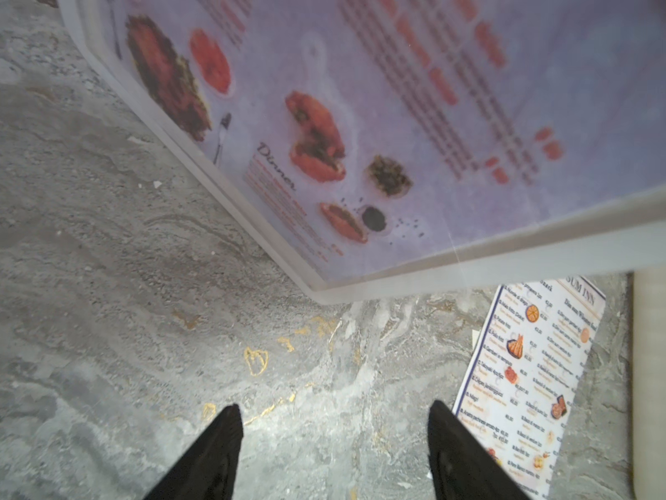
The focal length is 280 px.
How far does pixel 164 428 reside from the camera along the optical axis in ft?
0.461

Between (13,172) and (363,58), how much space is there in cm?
15.8

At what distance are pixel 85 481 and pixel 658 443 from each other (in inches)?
18.34

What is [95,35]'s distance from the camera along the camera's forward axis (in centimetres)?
11.8

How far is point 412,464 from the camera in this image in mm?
194

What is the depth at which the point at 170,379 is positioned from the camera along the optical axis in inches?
5.59

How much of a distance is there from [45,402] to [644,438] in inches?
19.27

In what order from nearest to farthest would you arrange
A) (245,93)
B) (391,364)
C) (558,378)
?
(245,93), (391,364), (558,378)

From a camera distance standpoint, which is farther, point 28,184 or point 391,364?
point 391,364

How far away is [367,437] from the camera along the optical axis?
182 mm

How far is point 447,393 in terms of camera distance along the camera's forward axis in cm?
20.7

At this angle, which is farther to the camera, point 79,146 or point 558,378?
point 558,378

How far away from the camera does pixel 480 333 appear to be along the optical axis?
219 mm

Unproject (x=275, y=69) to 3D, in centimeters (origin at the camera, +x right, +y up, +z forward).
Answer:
(-1.6, 4.7, 7.9)

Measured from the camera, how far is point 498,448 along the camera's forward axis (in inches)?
8.81

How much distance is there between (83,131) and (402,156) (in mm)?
149

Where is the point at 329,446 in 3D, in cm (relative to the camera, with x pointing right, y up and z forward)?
(-0.2, -11.5, 17.3)

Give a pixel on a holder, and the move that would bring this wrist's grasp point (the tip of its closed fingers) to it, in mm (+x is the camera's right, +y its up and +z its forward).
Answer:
(438, 108), offset (22, 81, -33)
